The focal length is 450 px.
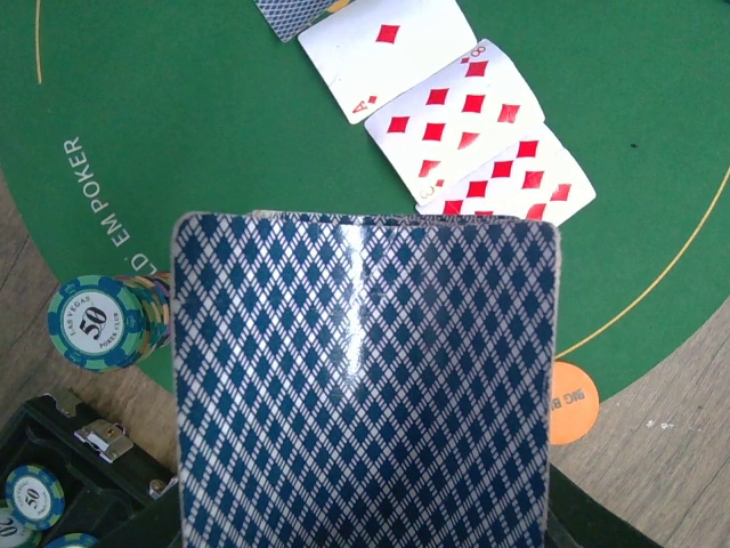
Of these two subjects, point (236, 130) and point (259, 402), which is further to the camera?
point (236, 130)

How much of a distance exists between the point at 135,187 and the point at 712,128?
13.18 inches

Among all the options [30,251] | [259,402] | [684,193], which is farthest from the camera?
[30,251]

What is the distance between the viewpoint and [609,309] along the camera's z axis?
0.836 feet

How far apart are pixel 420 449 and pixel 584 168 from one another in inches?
9.37

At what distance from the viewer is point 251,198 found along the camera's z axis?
0.864 feet

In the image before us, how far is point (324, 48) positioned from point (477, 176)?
0.370 ft

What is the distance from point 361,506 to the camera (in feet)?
0.20

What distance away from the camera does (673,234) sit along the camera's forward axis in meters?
0.25

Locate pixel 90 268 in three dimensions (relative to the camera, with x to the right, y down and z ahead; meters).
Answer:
(-0.171, -0.005, 0.271)

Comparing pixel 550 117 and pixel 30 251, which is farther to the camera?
pixel 30 251

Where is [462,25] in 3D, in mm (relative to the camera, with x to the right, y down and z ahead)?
(52, -141, 248)

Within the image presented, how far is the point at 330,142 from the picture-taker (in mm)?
259

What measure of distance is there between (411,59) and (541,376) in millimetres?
232

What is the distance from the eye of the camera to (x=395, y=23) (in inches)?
9.78

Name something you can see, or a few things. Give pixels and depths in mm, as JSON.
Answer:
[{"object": "orange disc", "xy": [573, 400], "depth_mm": 254}, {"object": "black case", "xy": [46, 458], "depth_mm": 260}, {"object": "green mat", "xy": [172, 114], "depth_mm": 264}]

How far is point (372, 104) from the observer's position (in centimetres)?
25.3

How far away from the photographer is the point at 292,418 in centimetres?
6.0
